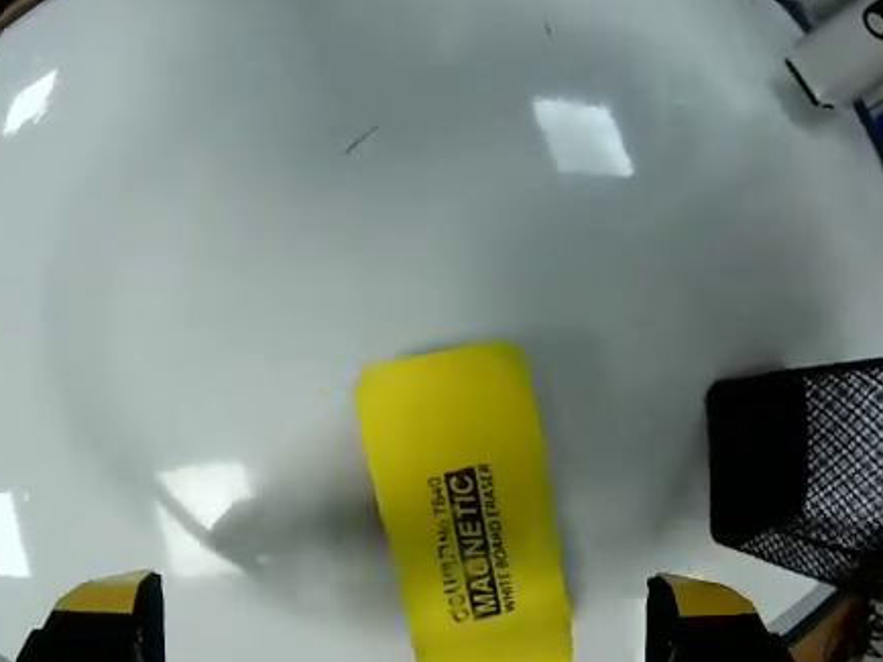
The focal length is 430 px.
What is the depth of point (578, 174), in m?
0.15
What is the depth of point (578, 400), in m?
0.14
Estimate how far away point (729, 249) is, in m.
0.15
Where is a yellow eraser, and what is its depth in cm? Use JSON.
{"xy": [450, 416], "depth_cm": 11.9}
